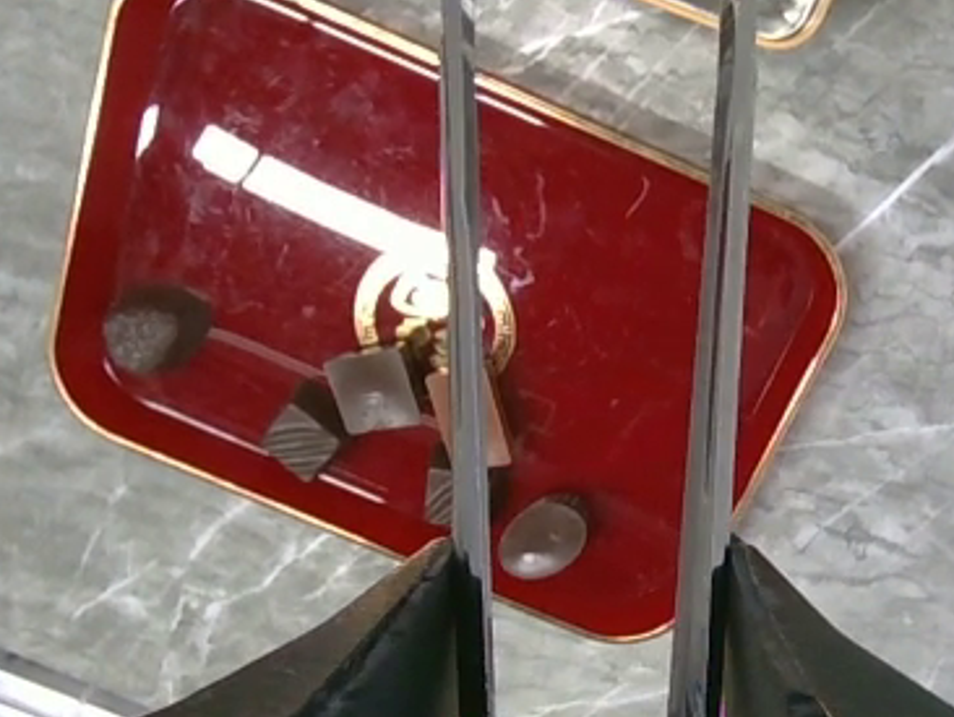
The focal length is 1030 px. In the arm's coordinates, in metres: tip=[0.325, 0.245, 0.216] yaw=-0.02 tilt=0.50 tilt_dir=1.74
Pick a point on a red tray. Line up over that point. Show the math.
Red tray: pixel (261, 139)
Spot straight below the gripper: (680, 259)
Offset right in the picture ~ -0.136 m
Offset up in the picture ~ 0.037 m
Picture right, in the arm's axes = (cos(yaw), sin(yaw)) = (cos(-0.02), sin(-0.02)) = (1.000, -0.020)
Picture up, in the arm's axes = (-sin(yaw), cos(yaw)) = (0.020, 1.000)
Move = offset right * picture right + offset up * picture up = -0.136 * (1.000, -0.020) + 0.037 * (0.020, 1.000) = (-0.135, 0.040) m
Target = tip + move = (0.325, 0.245) + (-0.135, 0.040) = (0.190, 0.285) m
Distance to move = sqrt((-0.135)**2 + 0.040**2) = 0.141 m
Lined up before the move (within 0.02 m)? 0.141 >= 0.02, so no
